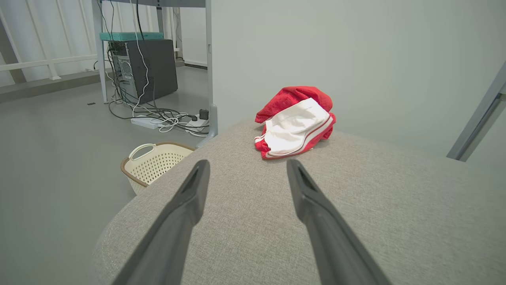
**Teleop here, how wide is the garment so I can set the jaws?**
132 mm

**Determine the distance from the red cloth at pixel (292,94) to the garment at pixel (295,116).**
55 mm

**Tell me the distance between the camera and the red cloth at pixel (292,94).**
392 mm

